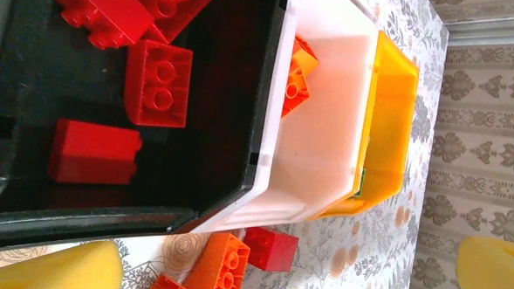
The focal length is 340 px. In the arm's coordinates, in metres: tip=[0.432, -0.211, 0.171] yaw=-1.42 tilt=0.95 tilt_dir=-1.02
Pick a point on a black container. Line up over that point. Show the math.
Black container: at (196, 168)
Spot straight below the gripper: (84, 178)
Error right in the image ≈ 0.055 m
Error up in the image ≈ -0.003 m
Image right, in the arm's axes = (cos(yaw), sin(yaw)) = (cos(-1.42), sin(-1.42)) = (0.150, -0.989)
Image up, in the arm's axes = (-sin(yaw), cos(yaw)) = (0.989, 0.150)
Move = error right × image right + error up × image up = 0.055 × (0.150, -0.989) + (-0.003) × (0.989, 0.150) = (0.005, -0.055) m
Goal = tip + move = (0.432, -0.211) + (0.005, -0.055) = (0.437, -0.266) m
Distance to move = √(0.005² + (-0.055)²) = 0.055 m
Lined up before moving (within 0.02 m)? 0.055 ≥ 0.02, so no
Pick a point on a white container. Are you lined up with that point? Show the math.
White container: at (309, 166)
Spot straight below the gripper: (84, 178)
Error right in the image ≈ 0.174 m
Error up in the image ≈ -0.024 m (as if seen from straight overhead; perspective puts the point's pixel above the landing spot)
Image right, in the arm's axes = (cos(yaw), sin(yaw)) = (cos(-1.42), sin(-1.42)) = (0.150, -0.989)
Image up, in the arm's axes = (-sin(yaw), cos(yaw)) = (0.989, 0.150)
Move = error right × image right + error up × image up = 0.174 × (0.150, -0.989) + (-0.024) × (0.989, 0.150) = (0.002, -0.176) m
Goal = tip + move = (0.432, -0.211) + (0.002, -0.176) = (0.434, -0.387) m
Distance to move = √(0.002² + (-0.176)²) = 0.176 m
Lined up (within 0.02 m)? 0.176 ≥ 0.02, so no
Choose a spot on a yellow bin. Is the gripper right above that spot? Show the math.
Yellow bin: at (393, 94)
Spot straight below the gripper: (84, 178)
Error right in the image ≈ 0.313 m
Error up in the image ≈ 0.033 m
Image right, in the arm's axes = (cos(yaw), sin(yaw)) = (cos(-1.42), sin(-1.42)) = (0.150, -0.989)
Image up, in the arm's axes = (-sin(yaw), cos(yaw)) = (0.989, 0.150)
Move = error right × image right + error up × image up = 0.313 × (0.150, -0.989) + 0.033 × (0.989, 0.150) = (0.080, -0.305) m
Goal = tip + move = (0.432, -0.211) + (0.080, -0.305) = (0.512, -0.516) m
Distance to move = √(0.080² + (-0.305)²) = 0.315 m
Lined up (within 0.02 m)? 0.315 ≥ 0.02, so no
